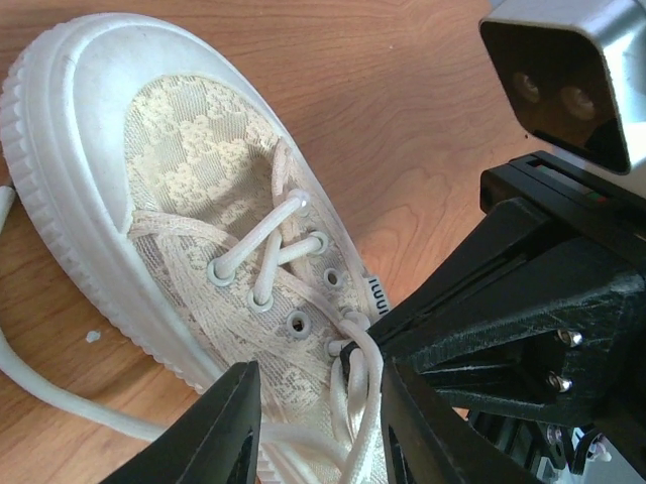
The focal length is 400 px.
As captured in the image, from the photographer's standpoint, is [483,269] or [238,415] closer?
[238,415]

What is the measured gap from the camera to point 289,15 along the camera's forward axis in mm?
242

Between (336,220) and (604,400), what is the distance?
0.11m

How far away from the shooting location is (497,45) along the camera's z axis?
10.4cm

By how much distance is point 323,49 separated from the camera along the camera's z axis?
0.842 ft

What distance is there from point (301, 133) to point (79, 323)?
148 millimetres

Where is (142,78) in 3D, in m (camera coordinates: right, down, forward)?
(-0.053, -0.050, 0.117)

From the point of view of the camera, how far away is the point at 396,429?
0.08 metres

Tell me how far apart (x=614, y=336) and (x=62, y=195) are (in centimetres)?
15.6

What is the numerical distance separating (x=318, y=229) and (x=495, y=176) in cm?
6.9

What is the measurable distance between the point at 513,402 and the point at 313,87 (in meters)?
0.20

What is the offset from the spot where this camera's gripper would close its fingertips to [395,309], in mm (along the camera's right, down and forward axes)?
(23, -14, 31)

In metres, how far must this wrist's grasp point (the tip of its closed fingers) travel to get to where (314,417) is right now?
0.04

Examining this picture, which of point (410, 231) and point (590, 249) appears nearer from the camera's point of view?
point (590, 249)

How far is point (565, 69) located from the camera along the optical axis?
0.287 feet

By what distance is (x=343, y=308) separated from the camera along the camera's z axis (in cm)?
14.8

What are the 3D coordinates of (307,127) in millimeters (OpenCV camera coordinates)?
(-7, -68, 232)

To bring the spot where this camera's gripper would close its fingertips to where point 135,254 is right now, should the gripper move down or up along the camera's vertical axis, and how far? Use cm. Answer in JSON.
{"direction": "up", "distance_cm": 3.1}

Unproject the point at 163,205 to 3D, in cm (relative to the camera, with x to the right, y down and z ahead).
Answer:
(-5.1, -1.3, 13.0)

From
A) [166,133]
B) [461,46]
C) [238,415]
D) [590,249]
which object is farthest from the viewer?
[461,46]

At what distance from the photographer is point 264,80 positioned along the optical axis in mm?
218

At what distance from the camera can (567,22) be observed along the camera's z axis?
7.9 centimetres

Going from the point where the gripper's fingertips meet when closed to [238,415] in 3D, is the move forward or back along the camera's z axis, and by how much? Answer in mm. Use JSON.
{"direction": "back", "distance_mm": 22}

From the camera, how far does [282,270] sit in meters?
0.13

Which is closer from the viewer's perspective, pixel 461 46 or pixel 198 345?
pixel 198 345

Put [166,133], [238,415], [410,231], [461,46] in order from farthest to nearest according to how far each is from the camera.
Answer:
[461,46]
[410,231]
[166,133]
[238,415]

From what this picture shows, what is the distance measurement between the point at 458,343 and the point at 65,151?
0.396 feet
